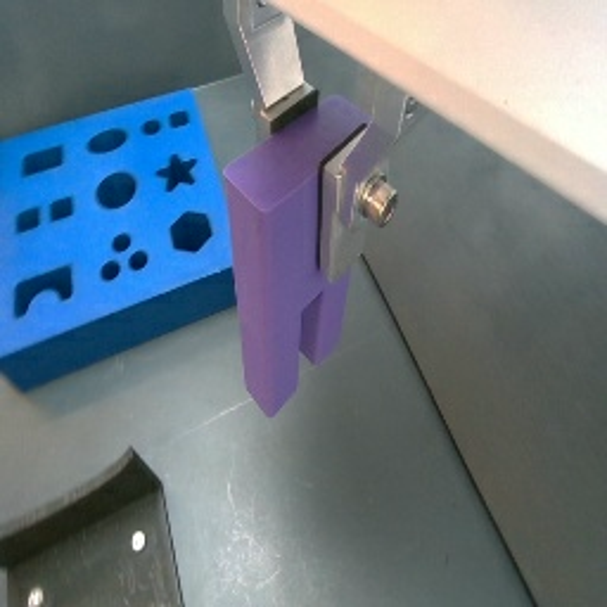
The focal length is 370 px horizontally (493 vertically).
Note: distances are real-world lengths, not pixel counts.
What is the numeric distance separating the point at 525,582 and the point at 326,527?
6.14 inches

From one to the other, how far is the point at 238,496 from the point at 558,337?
273 millimetres

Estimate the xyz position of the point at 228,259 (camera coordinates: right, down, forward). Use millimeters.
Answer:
(-65, -32, 357)

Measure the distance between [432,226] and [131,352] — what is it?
1.028 feet

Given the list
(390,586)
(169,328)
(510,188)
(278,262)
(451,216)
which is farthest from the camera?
(169,328)

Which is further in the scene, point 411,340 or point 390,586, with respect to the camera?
point 411,340

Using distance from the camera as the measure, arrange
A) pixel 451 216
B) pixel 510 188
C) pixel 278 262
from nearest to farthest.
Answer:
pixel 278 262, pixel 510 188, pixel 451 216

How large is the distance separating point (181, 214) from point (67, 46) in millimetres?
270

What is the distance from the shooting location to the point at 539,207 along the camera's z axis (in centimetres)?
29.9

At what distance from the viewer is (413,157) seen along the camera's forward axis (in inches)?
15.05

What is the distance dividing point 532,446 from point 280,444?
0.670 ft

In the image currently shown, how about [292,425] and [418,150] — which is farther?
[418,150]

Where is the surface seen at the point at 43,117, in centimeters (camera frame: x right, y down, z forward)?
(-34.6, -19.2, 50.2)

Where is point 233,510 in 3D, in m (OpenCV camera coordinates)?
(-0.053, 0.131, 0.309)

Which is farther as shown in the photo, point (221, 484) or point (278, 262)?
point (221, 484)

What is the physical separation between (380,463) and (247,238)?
25.2cm

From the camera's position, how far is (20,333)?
1.049ft

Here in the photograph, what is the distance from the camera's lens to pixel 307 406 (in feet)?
1.144

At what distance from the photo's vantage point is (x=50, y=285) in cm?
35.7

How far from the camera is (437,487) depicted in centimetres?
32.0

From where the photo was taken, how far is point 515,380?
0.981ft

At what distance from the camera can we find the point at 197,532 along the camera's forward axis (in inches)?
11.88

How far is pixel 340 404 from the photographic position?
0.350 m
